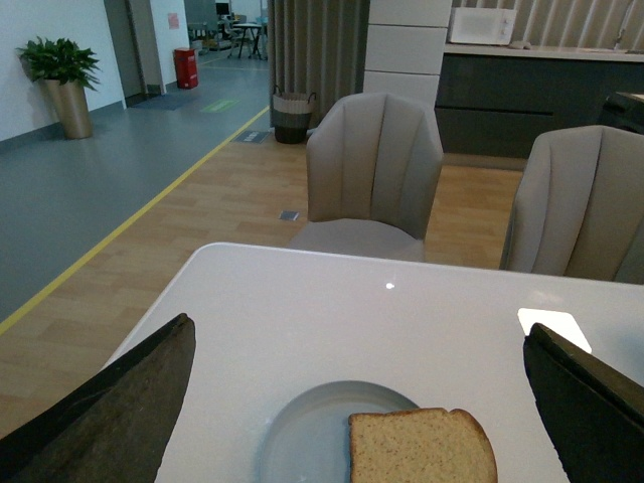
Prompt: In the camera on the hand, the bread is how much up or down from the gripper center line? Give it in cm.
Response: Down 30.0 centimetres

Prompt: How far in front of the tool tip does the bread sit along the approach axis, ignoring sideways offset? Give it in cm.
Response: 16.5 centimetres

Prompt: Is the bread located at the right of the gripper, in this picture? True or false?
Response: True

